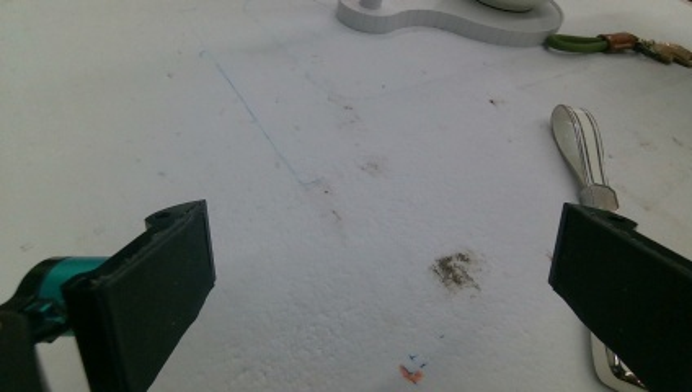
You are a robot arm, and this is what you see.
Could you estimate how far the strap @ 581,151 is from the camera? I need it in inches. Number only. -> 8.8
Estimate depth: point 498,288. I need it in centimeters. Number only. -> 17.1
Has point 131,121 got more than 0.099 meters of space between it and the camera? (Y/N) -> Y
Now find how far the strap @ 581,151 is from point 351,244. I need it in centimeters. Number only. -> 16.3
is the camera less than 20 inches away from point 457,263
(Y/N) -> Y
